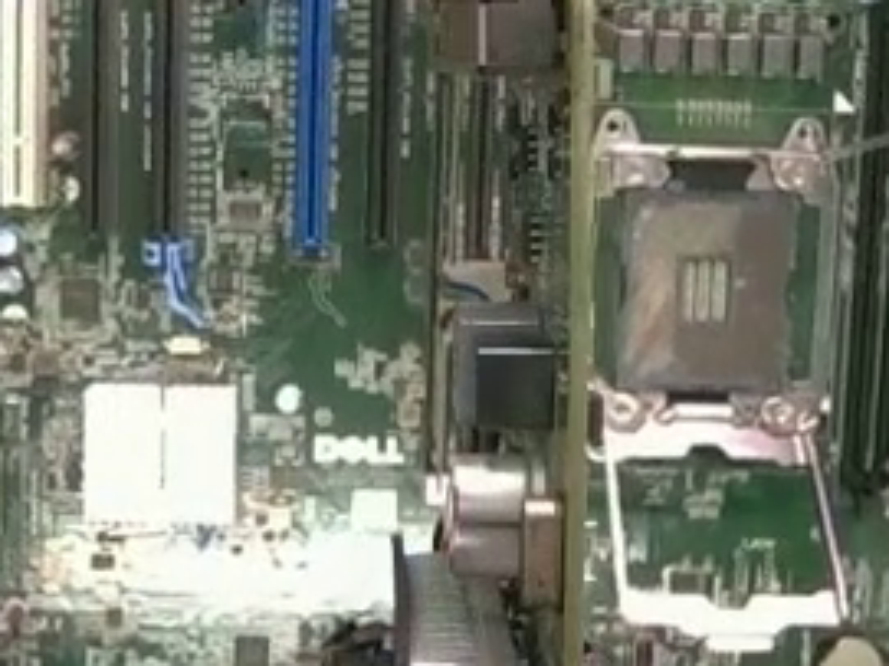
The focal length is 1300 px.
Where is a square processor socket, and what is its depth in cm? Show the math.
Pixel: (703, 326)
Opposite edges: (700, 396), (710, 193)
Apparent size = √((710 - 700)² + (396 - 193)²) = 203 px
True size ≈ 5.9 cm
Distance = focal length × true size / apparent size = 1300 × 5.9 / 203 = 37.8 cm
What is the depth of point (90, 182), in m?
0.36
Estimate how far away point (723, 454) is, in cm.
37.6
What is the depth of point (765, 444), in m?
0.38
